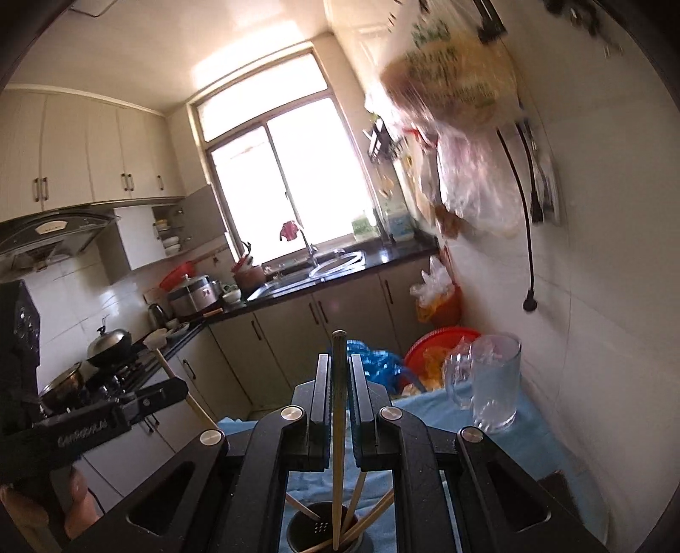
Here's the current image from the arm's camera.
Distance from camera to the spot at [213, 135]: does it exceed 300cm? No.
Find the difference in distance from the camera, the spot at [468, 254] versus the spot at [508, 379]. Give it in centimetres. A rough figure will do. 54
How much farther from the viewer is the spot at [220, 322] than the spot at [505, 429]? Give it in centimetres. A rough figure will do. 118
Judge whether the spot at [273, 88] lies more than 280cm away from the camera. No.
How far is the spot at [468, 254] located from the spot at [508, 379]? Give it in centimetres. A rough figure will do. 64
What's the distance to the spot at [200, 257] from the camera position? Give it in centimetres. A rough figure will do. 194
